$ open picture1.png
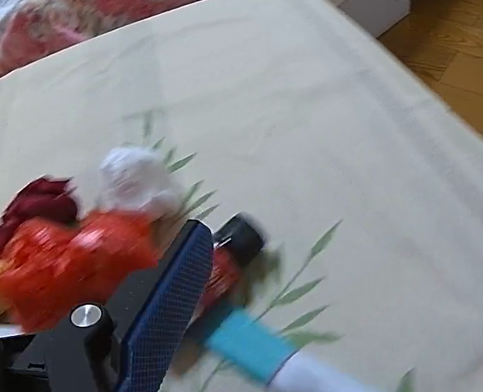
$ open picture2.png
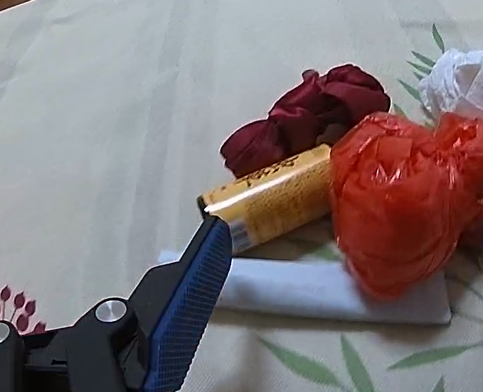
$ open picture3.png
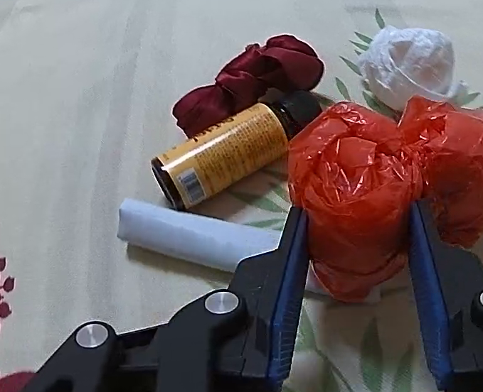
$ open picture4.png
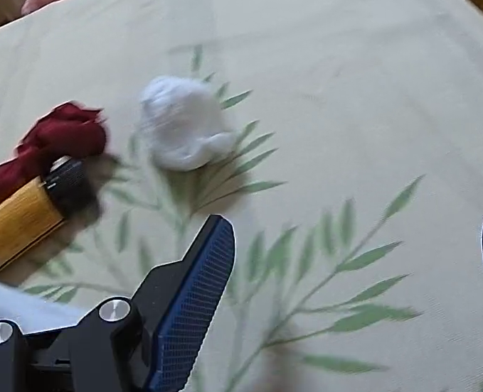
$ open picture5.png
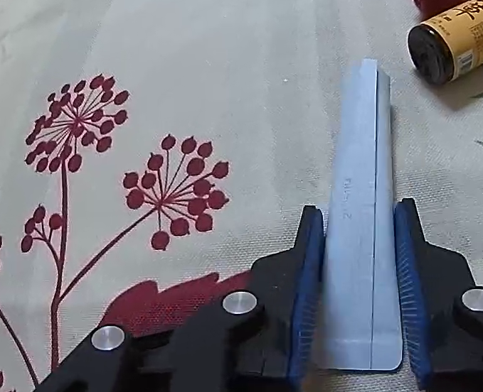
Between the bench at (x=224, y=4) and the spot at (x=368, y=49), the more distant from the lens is the bench at (x=224, y=4).
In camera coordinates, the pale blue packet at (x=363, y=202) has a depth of 0.12 metres.
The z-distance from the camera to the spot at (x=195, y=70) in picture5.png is 0.18 metres.
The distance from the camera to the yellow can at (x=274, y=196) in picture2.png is 0.14 metres.
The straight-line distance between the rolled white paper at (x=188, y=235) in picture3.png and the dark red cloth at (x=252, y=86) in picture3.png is 0.07 metres.
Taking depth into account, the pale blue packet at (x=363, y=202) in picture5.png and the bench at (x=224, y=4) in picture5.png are 0.13 metres apart.
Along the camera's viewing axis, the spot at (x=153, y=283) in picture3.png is 0.16 metres out.
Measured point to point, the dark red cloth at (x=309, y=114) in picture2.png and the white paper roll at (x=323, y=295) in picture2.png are 0.07 metres apart.
